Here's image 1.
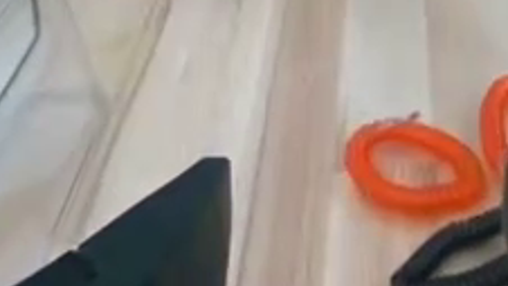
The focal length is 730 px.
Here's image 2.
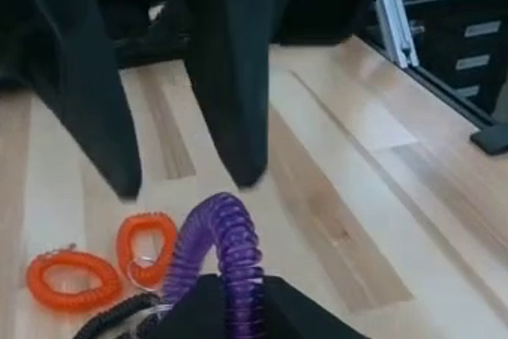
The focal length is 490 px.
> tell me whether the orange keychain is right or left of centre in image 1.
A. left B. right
B
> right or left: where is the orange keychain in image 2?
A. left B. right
A
